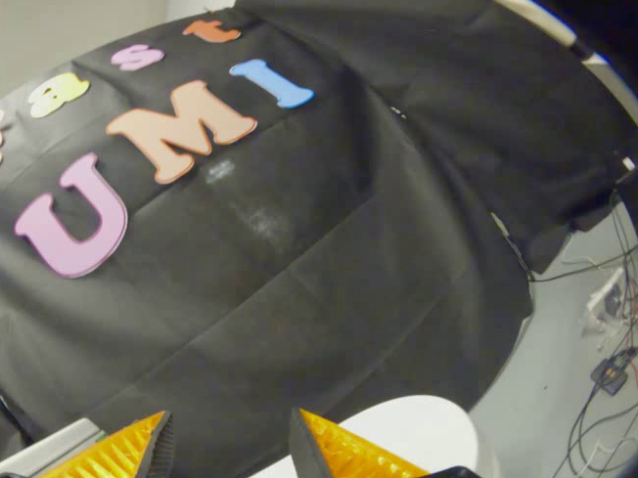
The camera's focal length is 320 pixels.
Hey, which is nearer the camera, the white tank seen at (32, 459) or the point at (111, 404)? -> The white tank seen at (32, 459)
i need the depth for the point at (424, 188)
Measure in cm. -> ~96.2 cm
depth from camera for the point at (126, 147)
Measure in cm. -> ~70.6 cm
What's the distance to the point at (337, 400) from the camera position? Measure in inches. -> ~25.4 in
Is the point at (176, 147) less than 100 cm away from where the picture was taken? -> Yes
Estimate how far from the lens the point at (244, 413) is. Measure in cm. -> ~57.4 cm
